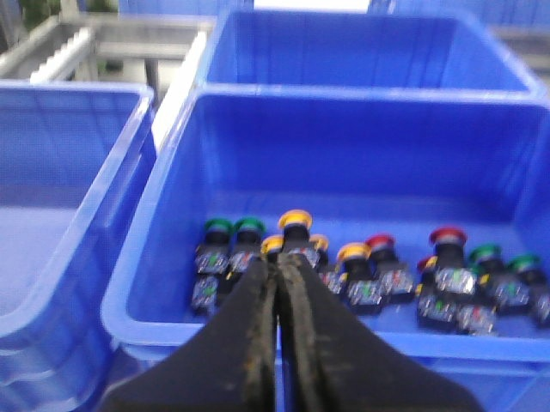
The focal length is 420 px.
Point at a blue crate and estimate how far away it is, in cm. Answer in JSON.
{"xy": [276, 49], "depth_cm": 79.3}
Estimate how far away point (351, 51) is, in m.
0.789
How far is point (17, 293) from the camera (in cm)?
45.6
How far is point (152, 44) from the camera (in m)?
1.135
